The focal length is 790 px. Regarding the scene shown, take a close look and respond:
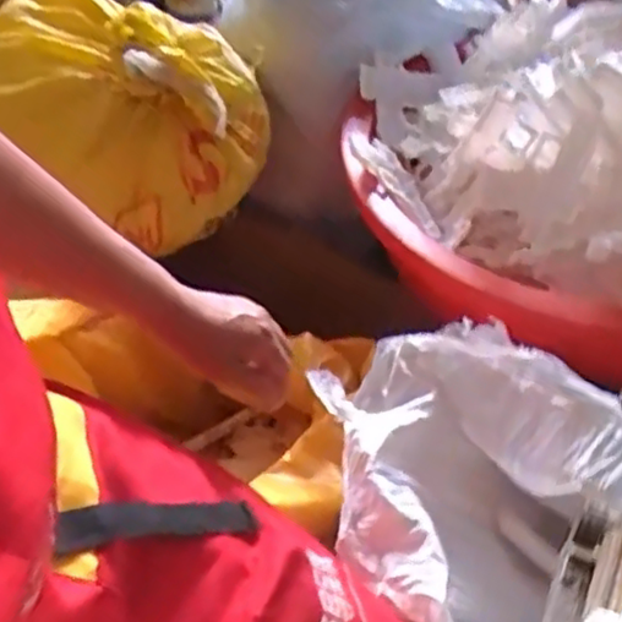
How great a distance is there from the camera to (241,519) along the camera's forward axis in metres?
0.541

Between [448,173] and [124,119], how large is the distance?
1.277 ft

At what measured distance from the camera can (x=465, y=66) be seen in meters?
1.105

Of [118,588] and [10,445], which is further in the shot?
[118,588]

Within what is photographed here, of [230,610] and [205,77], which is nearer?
[230,610]

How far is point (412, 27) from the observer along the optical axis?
1.112 m

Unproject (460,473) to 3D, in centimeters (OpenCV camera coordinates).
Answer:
(14.6, 15.8, 75.8)

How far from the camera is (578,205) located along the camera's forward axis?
2.718 ft

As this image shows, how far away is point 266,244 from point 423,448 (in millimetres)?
547

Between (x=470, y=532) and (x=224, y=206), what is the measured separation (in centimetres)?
48.6

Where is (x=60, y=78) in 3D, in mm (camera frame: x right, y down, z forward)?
(-288, -267, 957)

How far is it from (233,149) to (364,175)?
17.7 centimetres

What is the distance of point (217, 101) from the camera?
923 mm

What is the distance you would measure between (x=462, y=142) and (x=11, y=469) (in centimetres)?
73.1

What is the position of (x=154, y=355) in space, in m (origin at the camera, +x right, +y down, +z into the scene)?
(-0.182, 0.053, 0.944)

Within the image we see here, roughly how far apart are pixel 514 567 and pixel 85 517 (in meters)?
0.458

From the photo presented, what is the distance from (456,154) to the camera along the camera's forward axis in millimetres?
933

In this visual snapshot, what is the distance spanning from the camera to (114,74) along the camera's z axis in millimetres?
958

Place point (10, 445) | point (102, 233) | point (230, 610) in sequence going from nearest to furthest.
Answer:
1. point (10, 445)
2. point (230, 610)
3. point (102, 233)

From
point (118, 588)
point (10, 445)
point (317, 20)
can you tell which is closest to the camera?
point (10, 445)

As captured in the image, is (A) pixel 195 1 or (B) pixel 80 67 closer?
(B) pixel 80 67

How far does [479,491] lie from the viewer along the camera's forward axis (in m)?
0.766

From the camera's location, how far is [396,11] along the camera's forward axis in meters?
1.098
